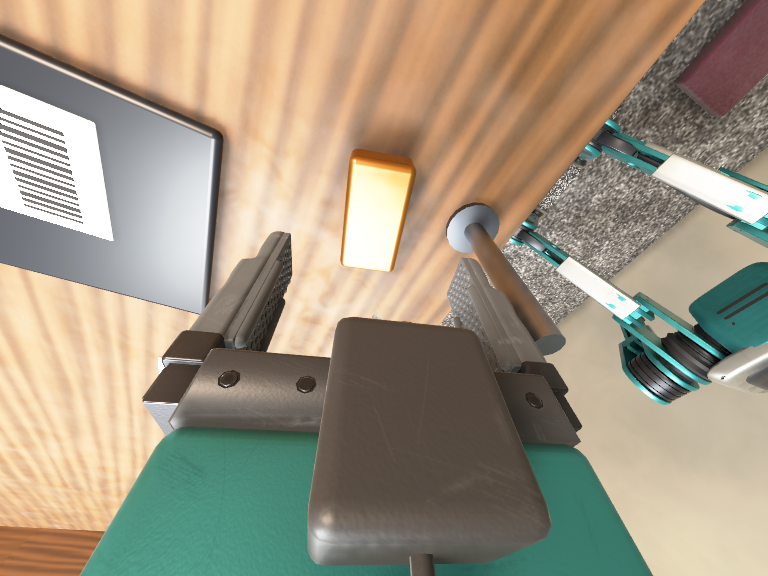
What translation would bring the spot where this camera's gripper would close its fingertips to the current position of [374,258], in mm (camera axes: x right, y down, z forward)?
(-3, -10, 55)

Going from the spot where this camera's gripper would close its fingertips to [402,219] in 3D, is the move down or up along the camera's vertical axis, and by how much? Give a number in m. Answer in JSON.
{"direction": "up", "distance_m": 0.037}

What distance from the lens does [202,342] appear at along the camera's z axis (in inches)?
3.12

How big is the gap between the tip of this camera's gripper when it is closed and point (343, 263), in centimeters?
6.5

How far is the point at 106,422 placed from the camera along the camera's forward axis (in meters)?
0.413

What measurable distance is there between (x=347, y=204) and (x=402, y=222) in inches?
1.62

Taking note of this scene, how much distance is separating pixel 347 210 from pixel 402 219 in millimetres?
40

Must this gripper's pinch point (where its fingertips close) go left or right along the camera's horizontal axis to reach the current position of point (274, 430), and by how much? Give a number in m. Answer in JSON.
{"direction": "left", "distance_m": 0.019}

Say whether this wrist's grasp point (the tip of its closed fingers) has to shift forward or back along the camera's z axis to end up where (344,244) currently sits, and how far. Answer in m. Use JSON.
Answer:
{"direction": "forward", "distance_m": 0.048}

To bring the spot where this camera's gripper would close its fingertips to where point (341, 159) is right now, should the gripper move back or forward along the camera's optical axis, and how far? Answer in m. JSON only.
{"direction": "forward", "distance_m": 0.038}

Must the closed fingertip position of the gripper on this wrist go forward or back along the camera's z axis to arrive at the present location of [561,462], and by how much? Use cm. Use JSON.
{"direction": "back", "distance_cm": 9.7}

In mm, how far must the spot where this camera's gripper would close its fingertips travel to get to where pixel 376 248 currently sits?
53

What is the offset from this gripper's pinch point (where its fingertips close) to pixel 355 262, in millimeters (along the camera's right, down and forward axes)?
(-18, -7, 57)

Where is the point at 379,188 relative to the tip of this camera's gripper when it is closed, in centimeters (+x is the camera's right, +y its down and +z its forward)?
(0.2, -5.4, 2.2)

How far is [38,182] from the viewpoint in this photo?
187mm

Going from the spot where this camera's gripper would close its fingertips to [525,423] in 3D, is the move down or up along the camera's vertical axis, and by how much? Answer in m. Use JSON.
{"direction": "down", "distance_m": 0.047}

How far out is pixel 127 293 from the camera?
0.821 feet

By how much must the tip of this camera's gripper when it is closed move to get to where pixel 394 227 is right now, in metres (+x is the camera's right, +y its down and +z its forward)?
(0.012, -0.031, 0.040)

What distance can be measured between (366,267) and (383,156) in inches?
3.23

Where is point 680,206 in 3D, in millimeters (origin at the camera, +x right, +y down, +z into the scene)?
(1117, -307, 1014)
